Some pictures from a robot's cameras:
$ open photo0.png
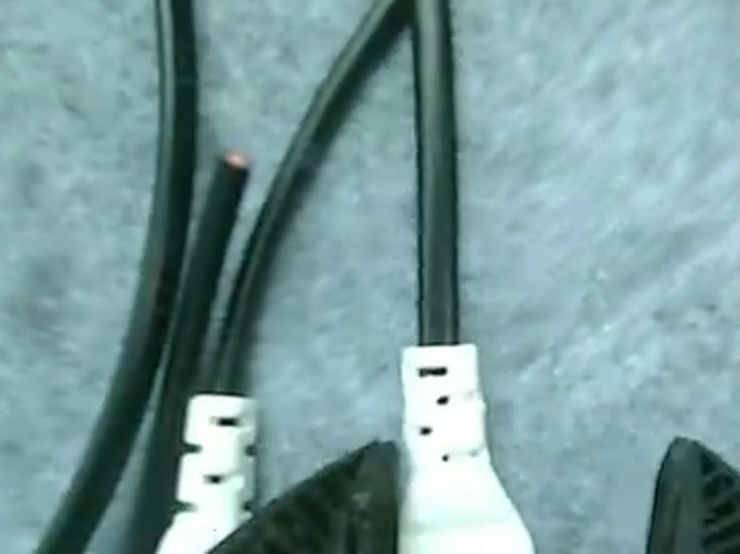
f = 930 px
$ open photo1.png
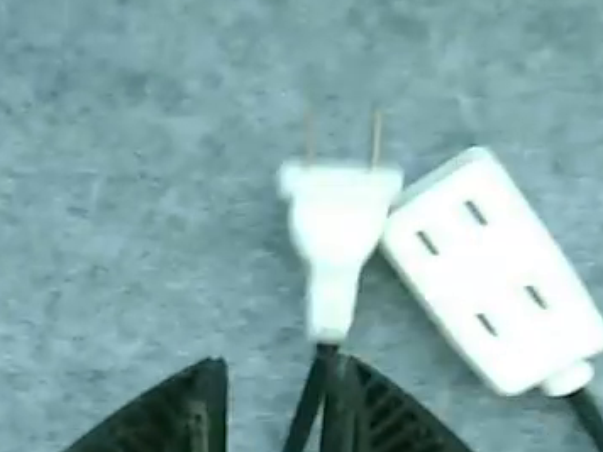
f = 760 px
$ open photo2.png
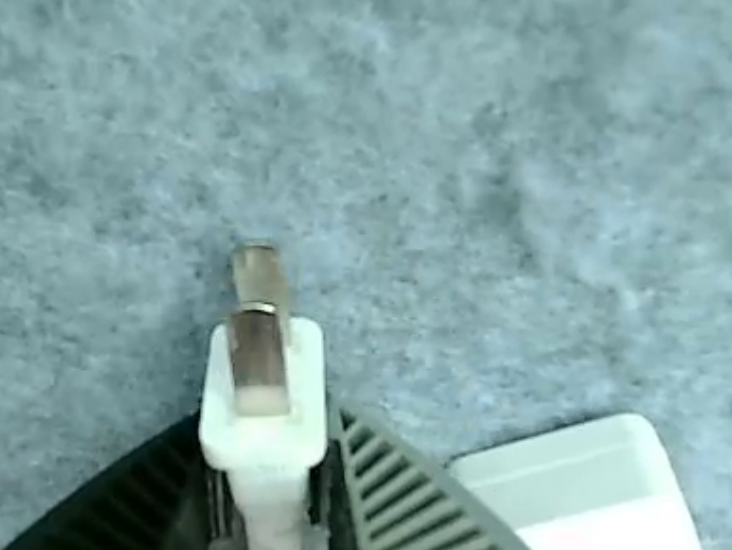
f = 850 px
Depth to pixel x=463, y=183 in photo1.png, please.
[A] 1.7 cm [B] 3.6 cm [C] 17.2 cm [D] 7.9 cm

C

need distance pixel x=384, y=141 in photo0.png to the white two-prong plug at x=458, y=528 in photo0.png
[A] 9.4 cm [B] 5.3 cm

B

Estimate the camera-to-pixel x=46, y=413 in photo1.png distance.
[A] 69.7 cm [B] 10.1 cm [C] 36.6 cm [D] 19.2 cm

D

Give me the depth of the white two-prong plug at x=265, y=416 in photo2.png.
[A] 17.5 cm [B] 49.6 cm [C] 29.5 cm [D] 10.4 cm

D

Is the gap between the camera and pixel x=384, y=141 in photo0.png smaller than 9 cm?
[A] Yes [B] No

B

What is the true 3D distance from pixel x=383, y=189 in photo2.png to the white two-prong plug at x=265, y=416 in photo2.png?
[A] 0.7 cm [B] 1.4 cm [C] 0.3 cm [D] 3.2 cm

D

